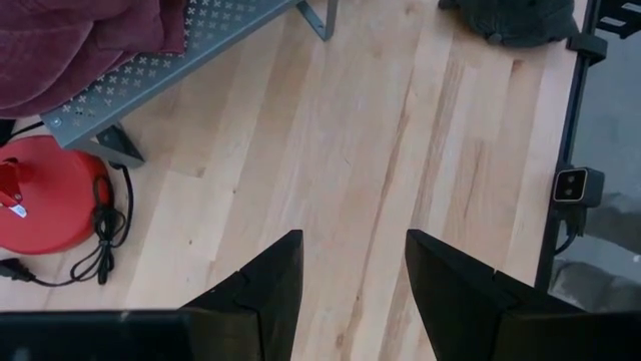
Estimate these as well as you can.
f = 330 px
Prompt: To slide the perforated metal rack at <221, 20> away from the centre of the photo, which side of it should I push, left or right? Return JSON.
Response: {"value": "right"}

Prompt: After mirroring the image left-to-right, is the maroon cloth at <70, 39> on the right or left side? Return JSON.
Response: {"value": "right"}

